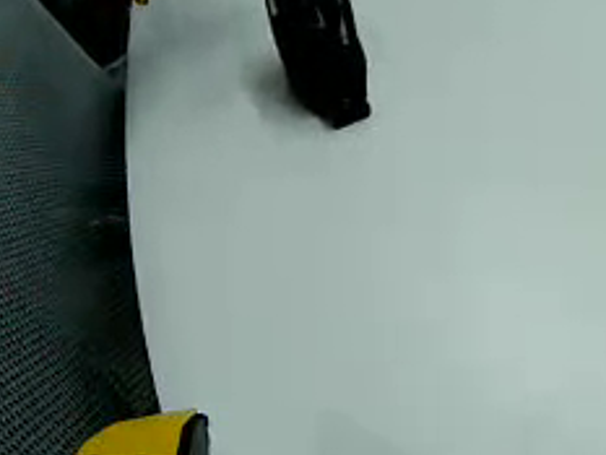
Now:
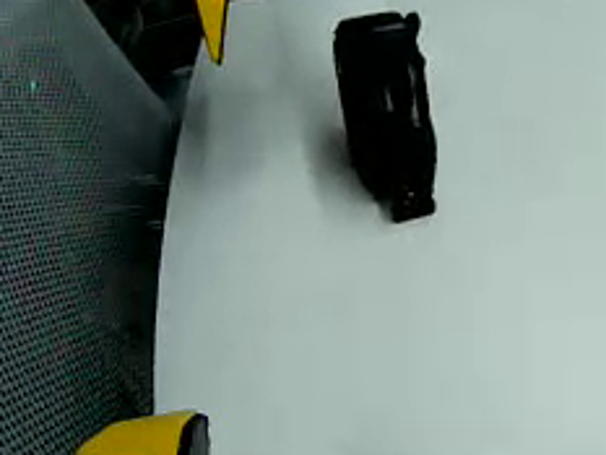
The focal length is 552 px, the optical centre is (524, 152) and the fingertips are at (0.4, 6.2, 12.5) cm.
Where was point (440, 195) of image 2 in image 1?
[375, 104]
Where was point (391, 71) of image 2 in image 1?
out of view
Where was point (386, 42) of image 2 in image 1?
out of view
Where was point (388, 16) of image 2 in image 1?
out of view
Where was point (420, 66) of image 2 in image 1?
out of view
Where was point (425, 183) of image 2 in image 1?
[359, 91]
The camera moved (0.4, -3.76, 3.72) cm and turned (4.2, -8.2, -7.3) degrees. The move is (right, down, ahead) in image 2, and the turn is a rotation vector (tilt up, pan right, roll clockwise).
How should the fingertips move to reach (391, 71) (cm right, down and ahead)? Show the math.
In image 1: out of view, so can't triangulate
Depth by eye ≈ 27.3 cm
Right of the camera ≈ -6.8 cm
Down from the camera ≈ -4.1 cm
Offset = (right, down, depth) − fingertips = (-6.8, -4.1, 27.3) − (0.4, 6.2, 12.5) = (-7.2, -10.3, 14.8) cm
Between the fingers? no
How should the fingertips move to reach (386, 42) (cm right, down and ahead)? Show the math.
In image 1: out of view, so can't triangulate
Depth by eye ≈ 27.2 cm
Right of the camera ≈ -7.1 cm
Down from the camera ≈ -5.6 cm
Offset = (right, down, depth) − fingertips = (-7.1, -5.6, 27.2) − (0.4, 6.2, 12.5) = (-7.5, -11.8, 14.7) cm
Between the fingers? no
